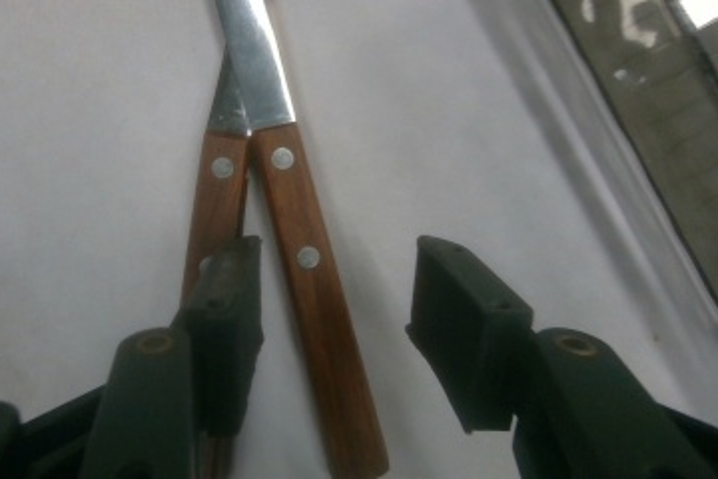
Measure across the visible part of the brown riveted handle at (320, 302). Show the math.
Physical size ≈ 1.4 cm
Opposite edges: (294, 309), (344, 297)
Size in the image = √((344 - 294)² + (309 - 297)²) = 51 px
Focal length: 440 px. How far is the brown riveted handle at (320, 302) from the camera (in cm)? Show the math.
Depth = focal length × physical size / size in the image = 440 × 1.4 / 51 = 12.1 cm
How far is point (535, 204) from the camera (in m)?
0.136
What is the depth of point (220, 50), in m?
0.131
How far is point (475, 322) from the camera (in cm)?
7.2
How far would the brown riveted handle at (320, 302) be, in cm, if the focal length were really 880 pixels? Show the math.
Depth = focal length × physical size / size in the image = 880 × 1.4 / 51 = 24.2 cm
